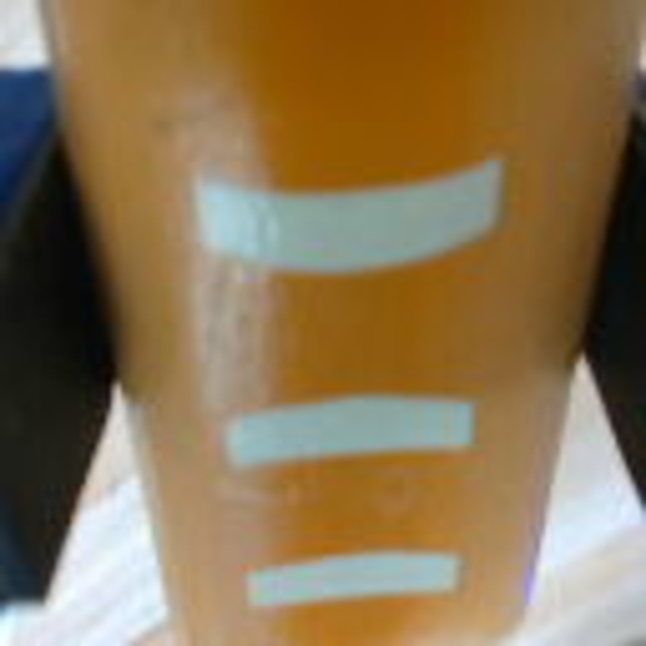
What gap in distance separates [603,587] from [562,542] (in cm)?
3.8

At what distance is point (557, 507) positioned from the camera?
0.960 ft

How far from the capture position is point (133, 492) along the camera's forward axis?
0.896 ft

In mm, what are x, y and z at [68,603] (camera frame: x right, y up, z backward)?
(-122, -101, -300)

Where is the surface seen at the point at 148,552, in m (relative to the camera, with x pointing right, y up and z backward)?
(-0.081, -0.080, -0.290)

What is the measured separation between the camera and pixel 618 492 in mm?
291

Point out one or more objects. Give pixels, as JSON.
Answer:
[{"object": "bread", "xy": [340, 330]}]

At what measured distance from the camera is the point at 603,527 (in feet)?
0.987

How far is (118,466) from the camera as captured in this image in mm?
266

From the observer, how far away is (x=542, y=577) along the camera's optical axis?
1.029 feet

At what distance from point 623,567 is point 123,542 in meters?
0.243

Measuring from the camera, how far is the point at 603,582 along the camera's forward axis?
0.318m

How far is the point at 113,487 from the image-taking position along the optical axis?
0.890 feet
